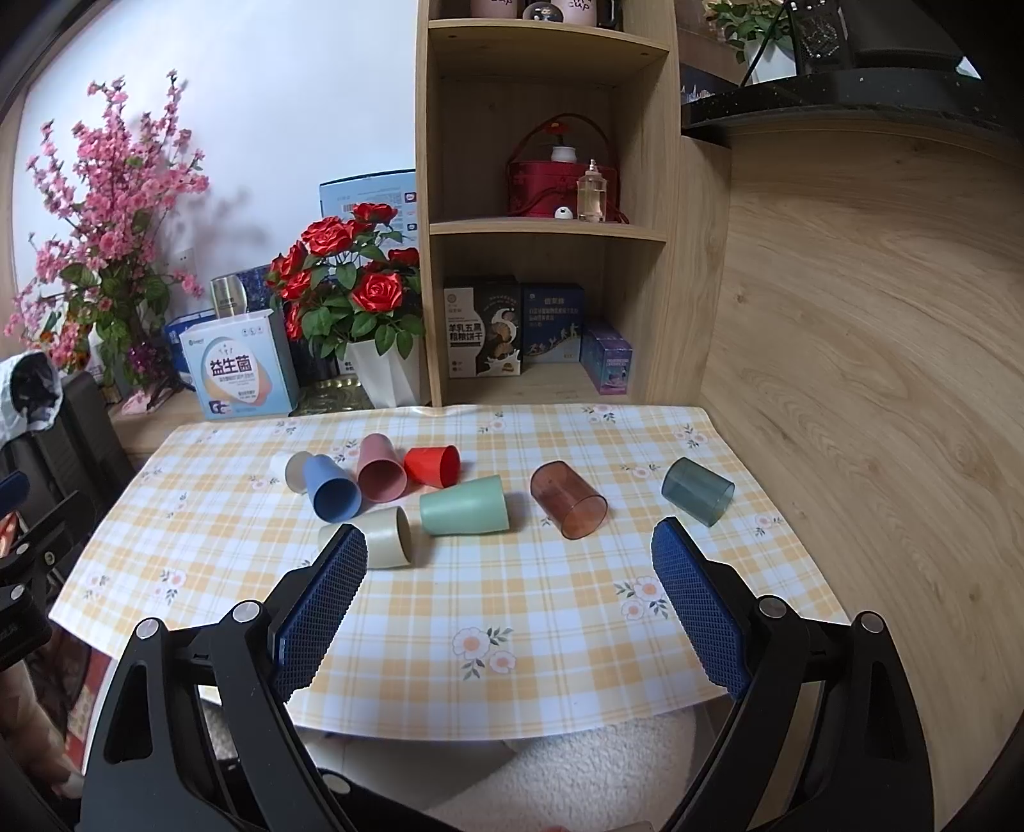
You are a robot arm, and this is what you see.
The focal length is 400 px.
Suppose a light puff of air blows the brown cup located at (x=560, y=489) slightly toward the camera's right. Do the brown cup located at (x=560, y=489) and the pink cup located at (x=382, y=478) end up closer together or further apart? Return JSON.
Answer: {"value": "further apart"}
If the camera turned away from the grey-green cup located at (x=691, y=486) by mistake, from which edge of the view would the grey-green cup located at (x=691, y=486) leave, right or left? Return JSON.
Answer: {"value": "right"}
Which side of the pink cup located at (x=382, y=478), right or left from the camera's view, can a gripper come in from sideways with no risk of bumping the brown cup located at (x=560, y=489)? Return JSON.
Answer: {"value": "left"}
From the viewpoint of someone facing the lens, which side is the green cup located at (x=471, y=507) on when compared to the grey-green cup located at (x=691, y=486), right or left? Return JSON.
Answer: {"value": "right"}
